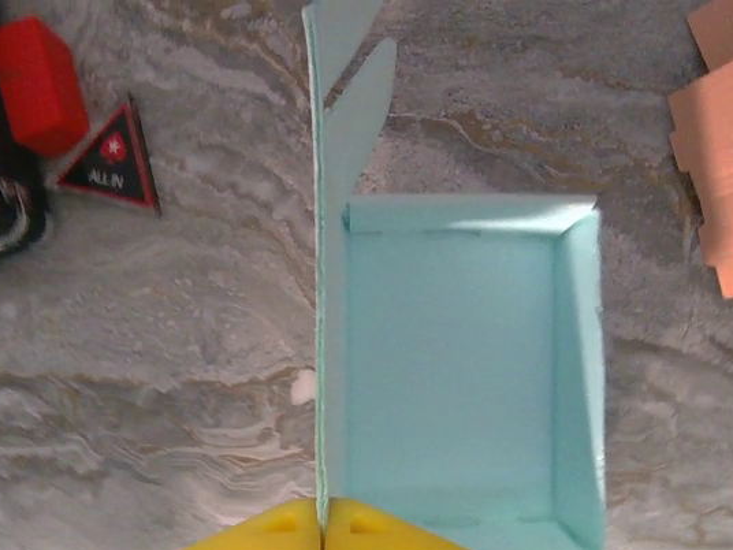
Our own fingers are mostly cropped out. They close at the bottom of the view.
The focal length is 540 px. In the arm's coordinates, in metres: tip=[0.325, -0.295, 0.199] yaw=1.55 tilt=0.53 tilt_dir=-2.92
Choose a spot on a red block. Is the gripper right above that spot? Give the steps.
Red block: pixel (37, 82)
Going straight down, the gripper lands at: (370, 425)
Offset right in the image ≈ -0.166 m
Offset up in the image ≈ 0.173 m
Image right, in the arm's axes = (cos(yaw), sin(yaw)) = (cos(1.55), sin(1.55)) = (0.021, 1.000)
Image up, in the arm's axes = (-sin(yaw), cos(yaw)) = (-1.000, 0.021)
Move = offset right * image right + offset up * image up = -0.166 * (0.021, 1.000) + 0.173 * (-1.000, 0.021) = (-0.176, -0.162) m
Goal = tip + move = (0.325, -0.295) + (-0.176, -0.162) = (0.149, -0.457) m
Length of the move = sqrt((-0.176)^2 + (-0.162)^2) = 0.239 m
Lined up (within 0.02 m)? 0.239 >= 0.02, so no
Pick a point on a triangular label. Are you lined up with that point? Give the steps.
Triangular label: pixel (112, 164)
Going straight down, the gripper lands at: (370, 425)
Offset right in the image ≈ -0.136 m
Offset up in the image ≈ 0.136 m
Image right, in the arm's axes = (cos(yaw), sin(yaw)) = (cos(1.55), sin(1.55)) = (0.021, 1.000)
Image up, in the arm's axes = (-sin(yaw), cos(yaw)) = (-1.000, 0.021)
Move = offset right * image right + offset up * image up = -0.136 * (0.021, 1.000) + 0.136 * (-1.000, 0.021) = (-0.139, -0.133) m
Goal = tip + move = (0.325, -0.295) + (-0.139, -0.133) = (0.186, -0.428) m
Length of the move = sqrt((-0.139)^2 + (-0.133)^2) = 0.192 m
Lined up (within 0.02 m)? 0.192 >= 0.02, so no
